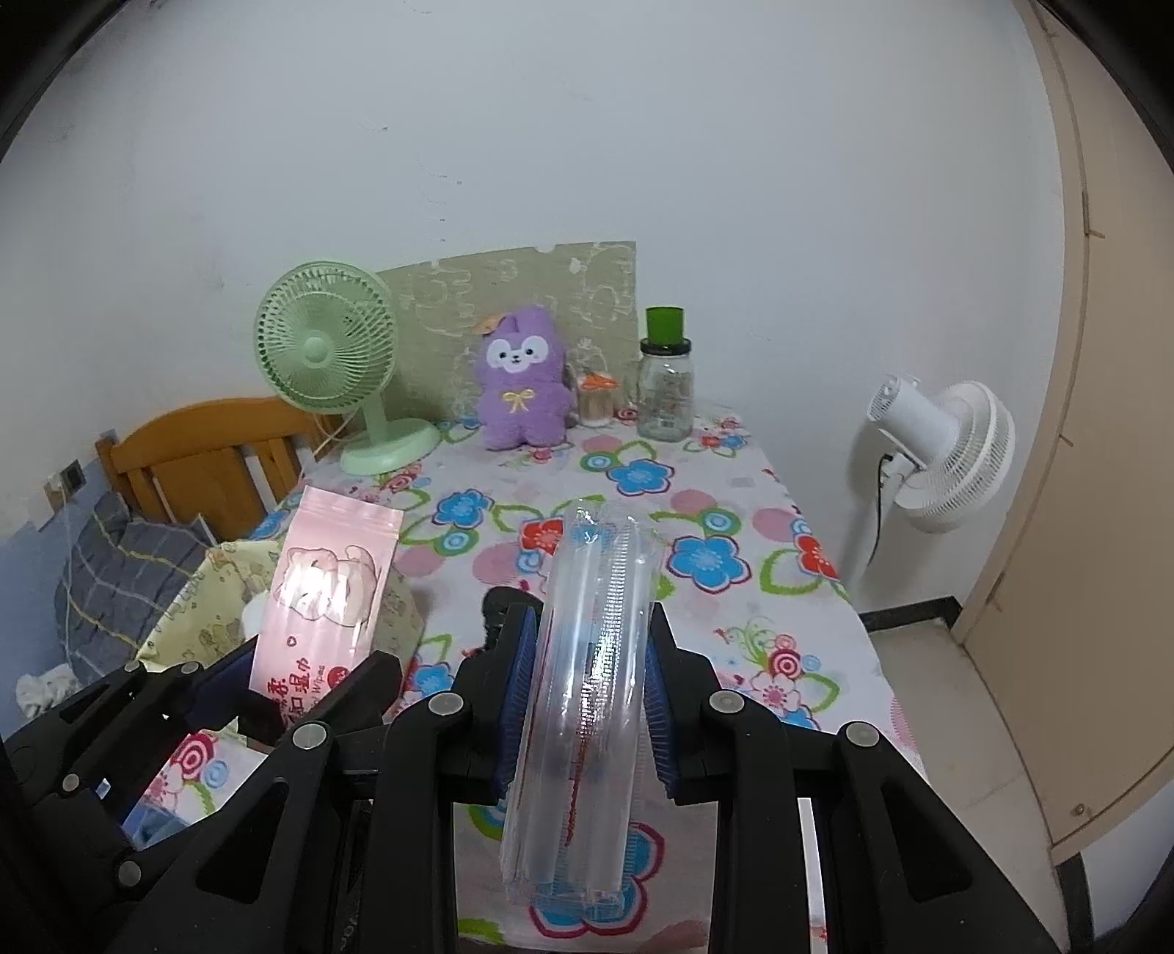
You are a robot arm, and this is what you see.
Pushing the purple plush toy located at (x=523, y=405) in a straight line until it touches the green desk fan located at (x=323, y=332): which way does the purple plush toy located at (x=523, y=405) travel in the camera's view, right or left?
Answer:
left
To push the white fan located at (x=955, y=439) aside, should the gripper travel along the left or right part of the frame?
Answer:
right
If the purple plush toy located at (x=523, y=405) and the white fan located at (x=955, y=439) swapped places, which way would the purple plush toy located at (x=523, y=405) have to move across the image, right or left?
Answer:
right
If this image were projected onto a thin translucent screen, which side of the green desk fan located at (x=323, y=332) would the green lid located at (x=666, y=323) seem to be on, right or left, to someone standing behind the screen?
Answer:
left
